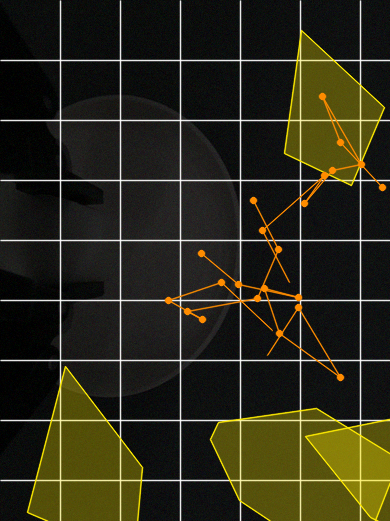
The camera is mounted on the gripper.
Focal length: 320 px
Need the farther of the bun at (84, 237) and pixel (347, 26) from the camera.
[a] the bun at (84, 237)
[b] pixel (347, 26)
[b] pixel (347, 26)

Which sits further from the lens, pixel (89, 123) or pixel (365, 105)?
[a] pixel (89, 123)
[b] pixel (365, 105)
[a] pixel (89, 123)

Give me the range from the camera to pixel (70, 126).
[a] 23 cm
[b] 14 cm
[a] 23 cm

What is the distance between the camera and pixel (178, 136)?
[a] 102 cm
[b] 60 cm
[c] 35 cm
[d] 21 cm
[d] 21 cm

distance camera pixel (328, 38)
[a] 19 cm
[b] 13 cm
[a] 19 cm

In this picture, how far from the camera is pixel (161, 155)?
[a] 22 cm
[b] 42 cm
[a] 22 cm

